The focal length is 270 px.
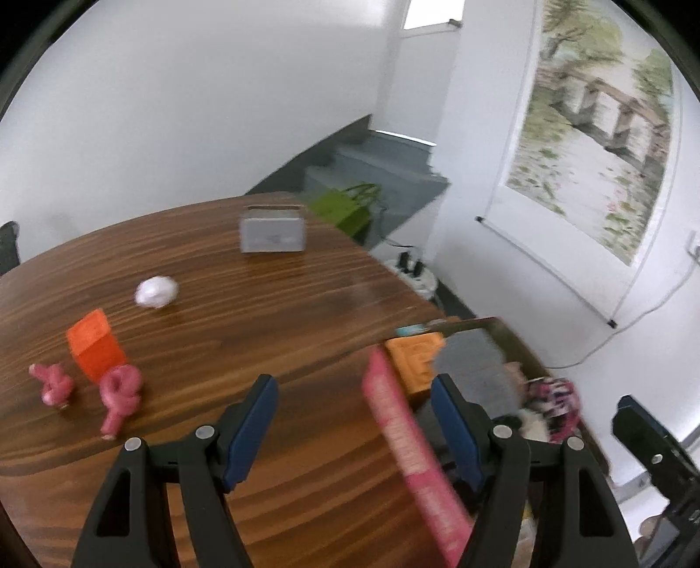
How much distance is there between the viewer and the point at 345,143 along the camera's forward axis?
69.67 inches

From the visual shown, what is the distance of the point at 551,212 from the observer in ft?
2.670

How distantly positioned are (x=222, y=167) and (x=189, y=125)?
40.1cm

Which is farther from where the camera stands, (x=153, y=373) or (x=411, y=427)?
(x=153, y=373)

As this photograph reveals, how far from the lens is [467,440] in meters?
0.073

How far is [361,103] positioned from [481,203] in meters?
1.251

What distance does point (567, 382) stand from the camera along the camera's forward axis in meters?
0.186

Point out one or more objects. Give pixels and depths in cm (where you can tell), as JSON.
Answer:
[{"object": "orange cube", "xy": [96, 348]}, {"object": "big painting", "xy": [600, 131]}, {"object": "grey tissue box", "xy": [272, 236], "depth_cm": 42.1}, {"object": "brown wooden table", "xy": [263, 332], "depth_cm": 29.8}, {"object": "white paper ball", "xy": [156, 292], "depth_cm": 26.7}, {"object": "orange block", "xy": [416, 363], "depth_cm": 22.1}]

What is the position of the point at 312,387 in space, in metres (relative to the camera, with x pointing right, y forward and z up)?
(-0.041, 0.255, -0.079)

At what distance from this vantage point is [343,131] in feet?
5.550

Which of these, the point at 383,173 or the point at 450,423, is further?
the point at 383,173

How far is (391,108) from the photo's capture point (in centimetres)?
153.7

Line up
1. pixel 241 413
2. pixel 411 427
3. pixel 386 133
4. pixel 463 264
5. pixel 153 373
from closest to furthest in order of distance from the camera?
pixel 241 413 → pixel 411 427 → pixel 153 373 → pixel 463 264 → pixel 386 133

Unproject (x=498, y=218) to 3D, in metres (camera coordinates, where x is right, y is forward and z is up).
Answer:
(0.656, 1.055, 0.405)

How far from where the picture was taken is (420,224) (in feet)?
4.524

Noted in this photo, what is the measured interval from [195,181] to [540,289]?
6.700ft

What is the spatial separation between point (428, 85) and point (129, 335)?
1.859 meters

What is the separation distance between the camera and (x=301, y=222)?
0.420 metres
